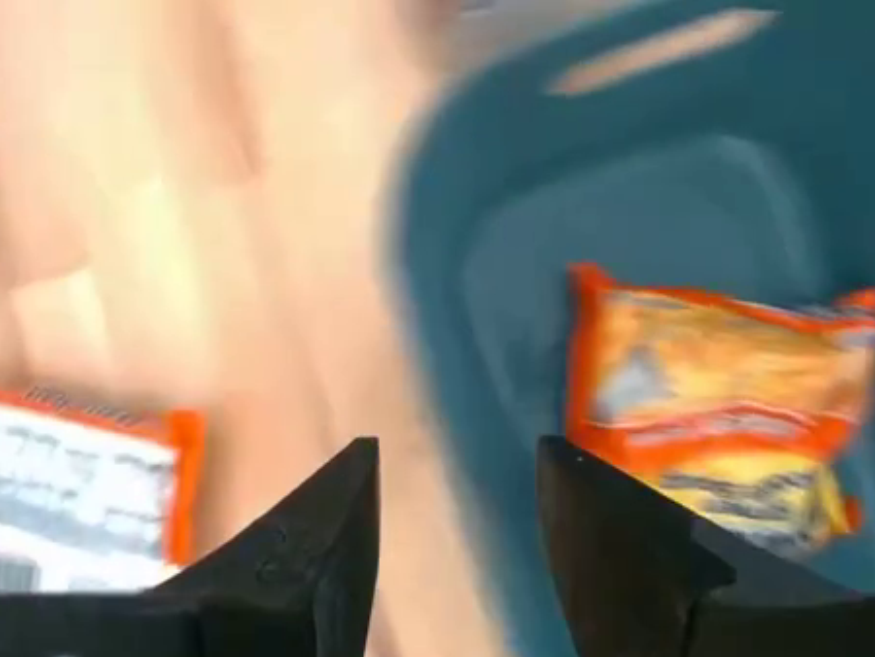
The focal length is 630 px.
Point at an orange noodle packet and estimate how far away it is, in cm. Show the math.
Location: (722, 405)
Opposite edges: (567, 399), (859, 425)
Apparent span = √((859 - 567)² + (425 - 399)²) = 293 px
Actual span ≈ 11.7 cm
Depth = focal length · actual span / apparent span = 630 · 11.7 / 293 = 25.2 cm
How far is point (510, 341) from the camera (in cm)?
28.0
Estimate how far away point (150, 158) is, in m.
0.294
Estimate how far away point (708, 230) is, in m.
0.271
